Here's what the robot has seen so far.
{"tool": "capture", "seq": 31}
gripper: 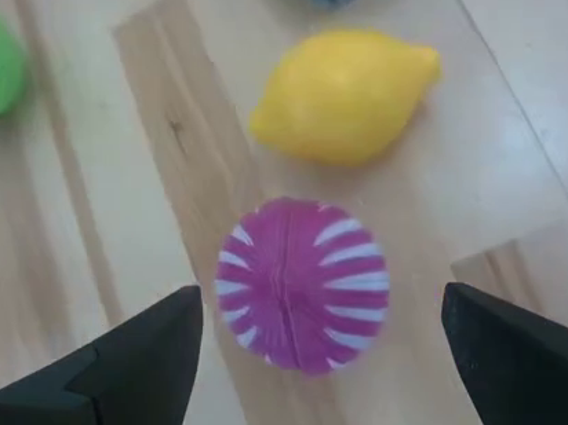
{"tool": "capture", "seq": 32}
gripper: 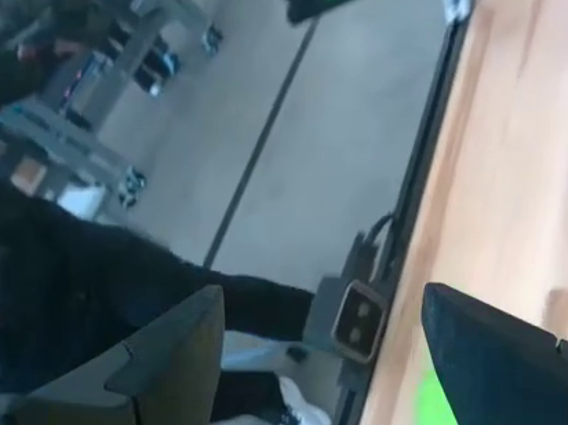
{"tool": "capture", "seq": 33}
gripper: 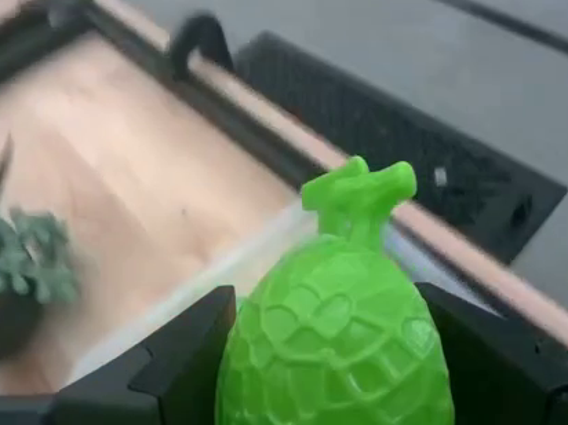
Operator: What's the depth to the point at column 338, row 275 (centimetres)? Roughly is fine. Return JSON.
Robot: {"value_cm": 8}
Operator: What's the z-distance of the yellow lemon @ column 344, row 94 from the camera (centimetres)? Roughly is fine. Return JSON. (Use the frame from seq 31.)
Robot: {"value_cm": 13}
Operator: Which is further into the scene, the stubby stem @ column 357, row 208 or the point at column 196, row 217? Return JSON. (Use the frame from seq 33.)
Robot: {"value": "point at column 196, row 217"}
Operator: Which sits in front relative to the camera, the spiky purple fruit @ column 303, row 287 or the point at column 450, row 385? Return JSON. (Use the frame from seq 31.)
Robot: {"value": "spiky purple fruit @ column 303, row 287"}
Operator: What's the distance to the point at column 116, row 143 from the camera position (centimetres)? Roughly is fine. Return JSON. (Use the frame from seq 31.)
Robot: {"value_cm": 19}
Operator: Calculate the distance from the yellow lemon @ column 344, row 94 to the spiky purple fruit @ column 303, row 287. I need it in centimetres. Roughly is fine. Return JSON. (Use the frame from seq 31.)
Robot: {"value_cm": 6}
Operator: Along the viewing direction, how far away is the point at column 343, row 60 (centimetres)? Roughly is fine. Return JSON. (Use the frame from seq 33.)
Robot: {"value_cm": 168}
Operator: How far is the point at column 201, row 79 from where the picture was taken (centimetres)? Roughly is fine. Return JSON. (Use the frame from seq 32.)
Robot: {"value_cm": 337}
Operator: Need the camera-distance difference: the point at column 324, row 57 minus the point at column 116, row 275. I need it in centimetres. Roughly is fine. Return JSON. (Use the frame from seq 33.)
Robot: {"value_cm": 139}
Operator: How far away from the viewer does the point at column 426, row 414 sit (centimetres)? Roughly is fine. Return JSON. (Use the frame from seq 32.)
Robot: {"value_cm": 23}
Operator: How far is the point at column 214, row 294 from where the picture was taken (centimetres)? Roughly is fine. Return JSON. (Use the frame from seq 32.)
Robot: {"value_cm": 10}
